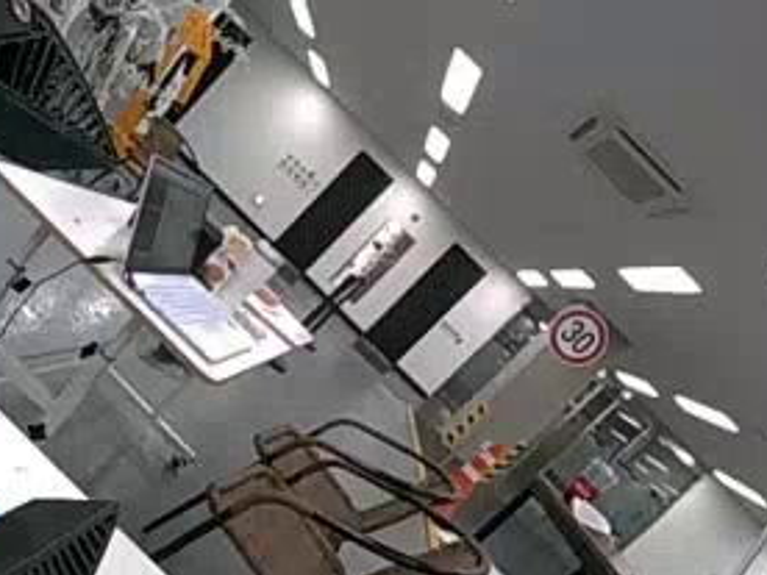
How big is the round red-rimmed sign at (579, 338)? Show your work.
Actual span ≈ 46.0 cm
Opposite edges: (579, 306), (579, 365)
Apparent span = 365 - 306 = 59 px
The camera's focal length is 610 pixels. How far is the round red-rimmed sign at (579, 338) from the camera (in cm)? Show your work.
Distance from the camera = focal length × actual span / apparent span = 610 × 46.0 / 59 = 475.6 cm
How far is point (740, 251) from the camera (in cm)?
376.6
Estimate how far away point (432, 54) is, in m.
5.069
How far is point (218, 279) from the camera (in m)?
1.653
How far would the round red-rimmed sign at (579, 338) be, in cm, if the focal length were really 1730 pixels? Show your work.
Distance from the camera = focal length × actual span / apparent span = 1730 × 46.0 / 59 = 1348.8 cm
